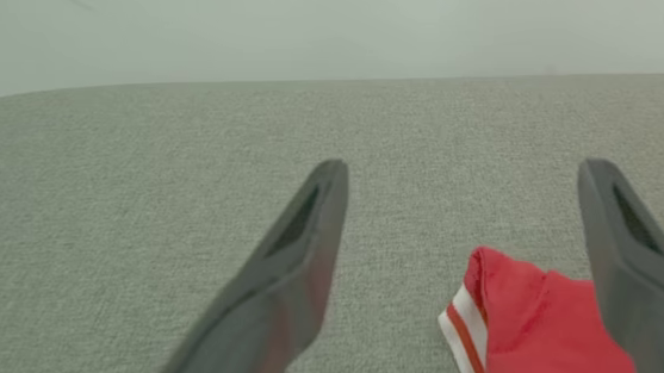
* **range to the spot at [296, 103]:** 382 mm
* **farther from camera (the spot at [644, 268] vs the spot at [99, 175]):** The spot at [99, 175]
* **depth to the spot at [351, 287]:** 236 mm
